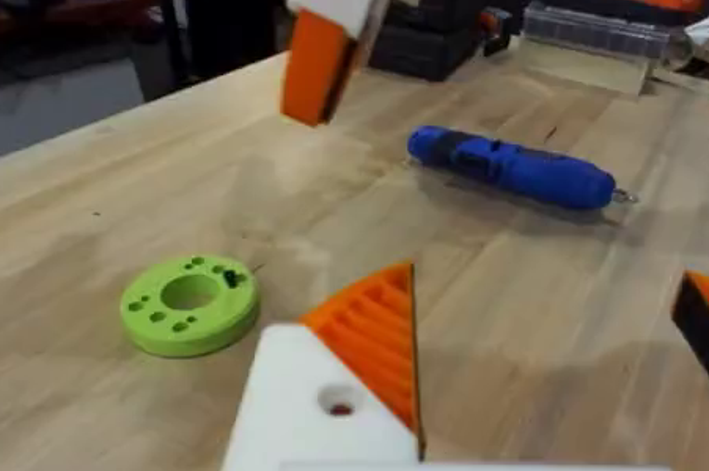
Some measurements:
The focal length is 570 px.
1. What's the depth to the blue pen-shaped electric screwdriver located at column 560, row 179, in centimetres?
52.3 centimetres
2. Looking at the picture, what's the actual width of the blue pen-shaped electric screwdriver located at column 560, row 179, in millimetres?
41 millimetres
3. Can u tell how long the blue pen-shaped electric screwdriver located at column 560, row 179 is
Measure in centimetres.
23.2 centimetres
